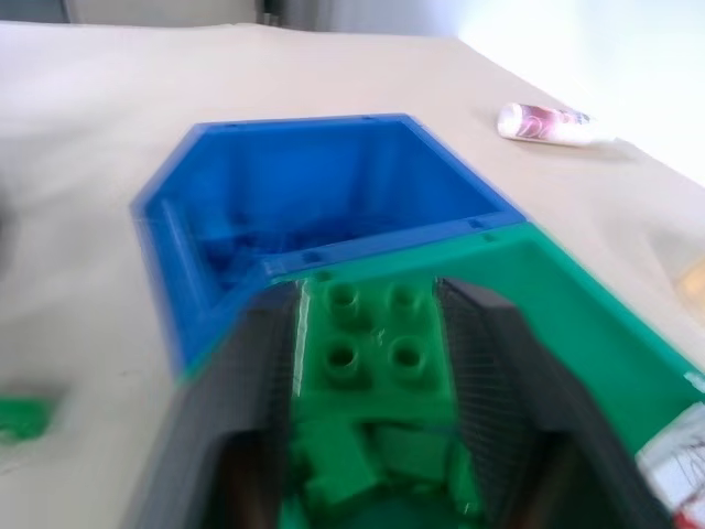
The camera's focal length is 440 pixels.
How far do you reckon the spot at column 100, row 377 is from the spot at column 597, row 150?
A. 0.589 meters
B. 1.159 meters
A
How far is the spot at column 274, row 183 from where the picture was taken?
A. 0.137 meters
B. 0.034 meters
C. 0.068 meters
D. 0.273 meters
D
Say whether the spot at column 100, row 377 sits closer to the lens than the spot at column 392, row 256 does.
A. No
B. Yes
A
